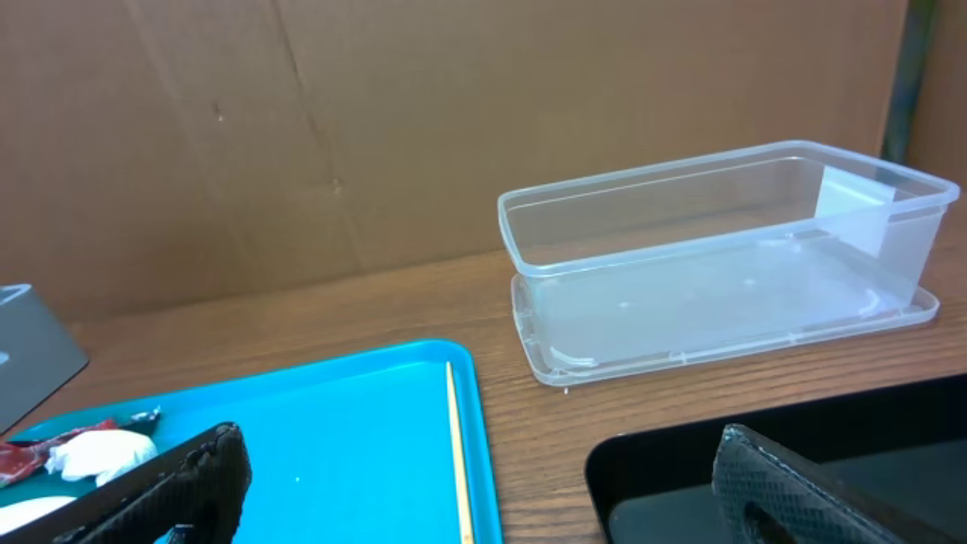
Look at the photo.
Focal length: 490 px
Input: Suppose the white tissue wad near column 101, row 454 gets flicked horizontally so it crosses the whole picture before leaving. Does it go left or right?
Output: Right.
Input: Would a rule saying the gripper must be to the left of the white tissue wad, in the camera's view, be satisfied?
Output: No.
